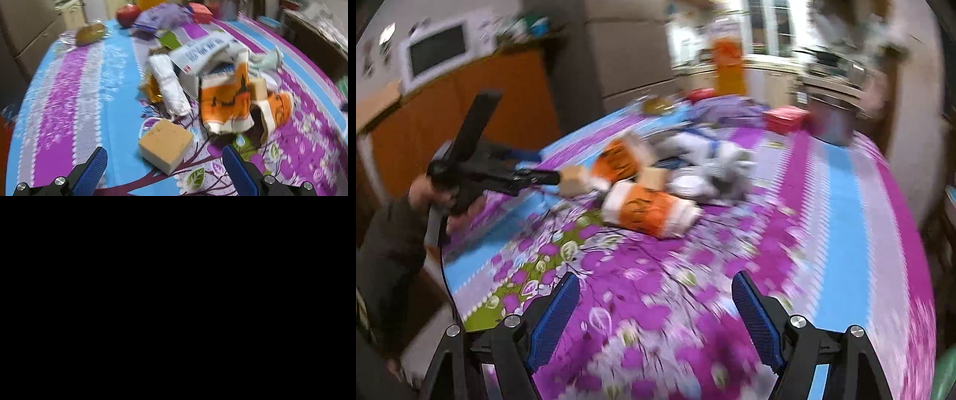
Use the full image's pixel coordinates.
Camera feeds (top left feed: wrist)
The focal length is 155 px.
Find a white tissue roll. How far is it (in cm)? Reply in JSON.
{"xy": [169, 84], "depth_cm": 18.4}
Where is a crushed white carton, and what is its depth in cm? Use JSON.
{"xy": [201, 54], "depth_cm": 18.8}
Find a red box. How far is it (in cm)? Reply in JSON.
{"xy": [200, 12], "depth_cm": 38.9}
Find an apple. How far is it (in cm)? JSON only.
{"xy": [127, 13], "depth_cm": 37.4}
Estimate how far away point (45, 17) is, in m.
0.567
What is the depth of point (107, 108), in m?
0.210
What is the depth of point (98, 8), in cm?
217.0
